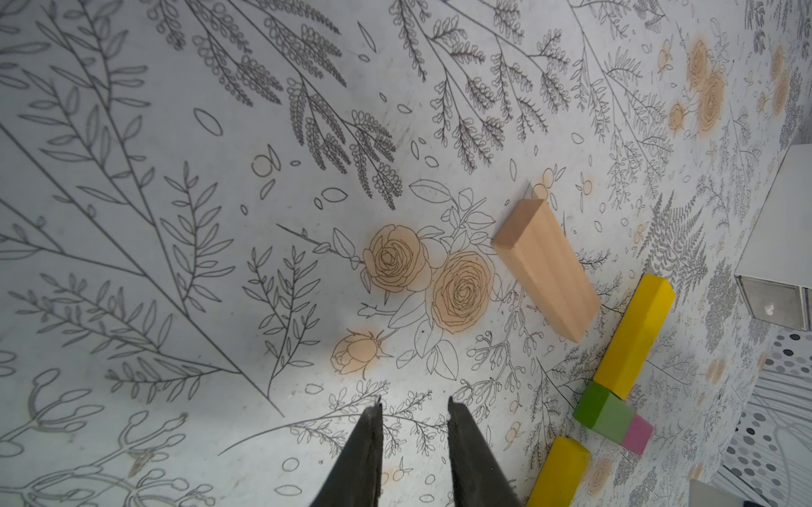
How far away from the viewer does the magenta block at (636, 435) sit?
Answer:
Looks like 25.3 centimeters.
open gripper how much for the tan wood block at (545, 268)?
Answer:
Around 3.4 centimeters, I'd say.
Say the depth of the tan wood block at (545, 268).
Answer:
Around 14.6 centimeters.
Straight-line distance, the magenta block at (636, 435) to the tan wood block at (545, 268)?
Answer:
The distance is about 22.3 centimeters.
